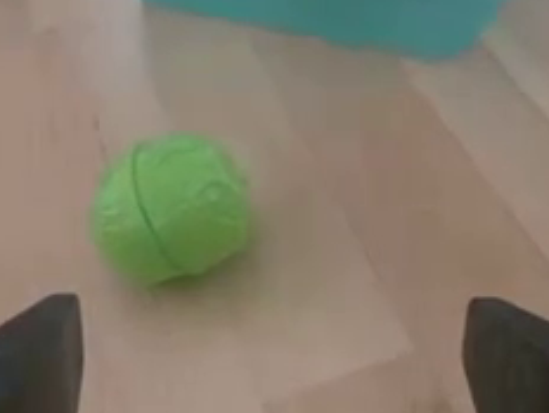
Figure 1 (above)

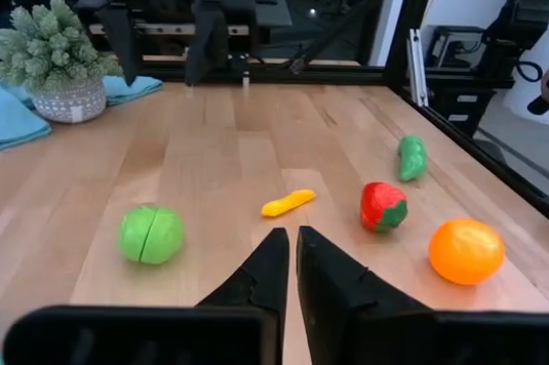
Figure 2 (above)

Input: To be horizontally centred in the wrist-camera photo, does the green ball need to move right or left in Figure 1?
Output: Right.
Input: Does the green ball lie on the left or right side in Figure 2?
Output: Left.
